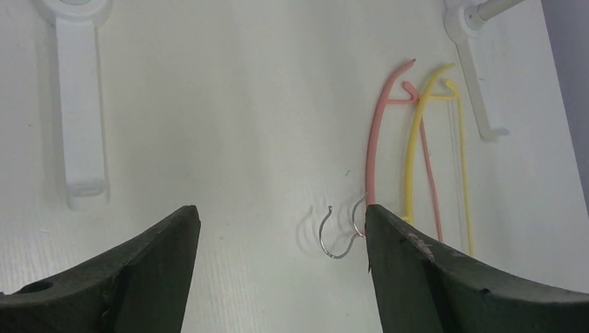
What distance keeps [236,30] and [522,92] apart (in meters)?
0.498

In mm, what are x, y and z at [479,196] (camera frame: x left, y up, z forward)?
(-267, -44, 547)

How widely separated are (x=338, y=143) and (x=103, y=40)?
262mm

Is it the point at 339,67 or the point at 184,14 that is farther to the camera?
the point at 339,67

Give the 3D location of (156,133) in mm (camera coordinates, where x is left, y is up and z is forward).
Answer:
(129, 31, 347)

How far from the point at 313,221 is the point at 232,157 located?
0.113 meters

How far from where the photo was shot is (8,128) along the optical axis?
0.293 metres

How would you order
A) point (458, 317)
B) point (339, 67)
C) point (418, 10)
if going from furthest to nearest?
point (418, 10)
point (339, 67)
point (458, 317)

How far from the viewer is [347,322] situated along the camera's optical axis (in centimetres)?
41.7

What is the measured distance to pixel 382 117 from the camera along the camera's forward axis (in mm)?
479

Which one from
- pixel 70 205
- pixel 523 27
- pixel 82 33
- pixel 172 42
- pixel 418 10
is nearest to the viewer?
pixel 70 205

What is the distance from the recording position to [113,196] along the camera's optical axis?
323 mm

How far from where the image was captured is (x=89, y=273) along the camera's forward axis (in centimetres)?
8.2

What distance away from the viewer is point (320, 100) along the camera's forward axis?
1.435 feet

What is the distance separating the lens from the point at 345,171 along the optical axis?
0.441 meters

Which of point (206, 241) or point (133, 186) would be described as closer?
point (133, 186)

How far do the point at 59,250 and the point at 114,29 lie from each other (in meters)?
0.201

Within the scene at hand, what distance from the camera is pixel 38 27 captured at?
311 mm

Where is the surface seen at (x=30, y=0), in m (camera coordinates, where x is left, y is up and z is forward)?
(0.224, 0.141, 0.311)

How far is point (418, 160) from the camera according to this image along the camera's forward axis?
1.637 ft

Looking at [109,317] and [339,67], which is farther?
[339,67]

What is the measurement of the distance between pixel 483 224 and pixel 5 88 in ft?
1.900

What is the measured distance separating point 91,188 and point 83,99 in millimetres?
74
